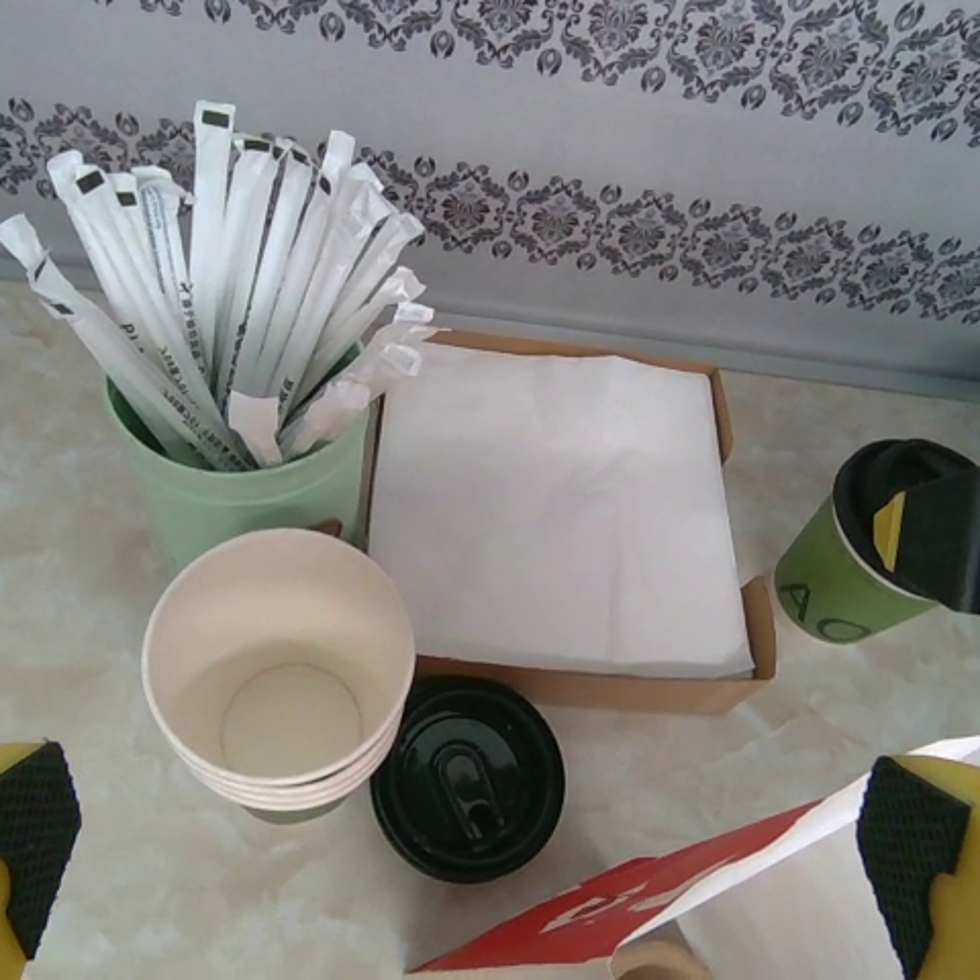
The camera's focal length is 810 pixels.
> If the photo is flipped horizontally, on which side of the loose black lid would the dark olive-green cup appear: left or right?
Left.
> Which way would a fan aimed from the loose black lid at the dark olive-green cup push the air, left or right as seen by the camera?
Right.
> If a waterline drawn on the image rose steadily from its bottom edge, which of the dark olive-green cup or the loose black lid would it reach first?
The loose black lid.
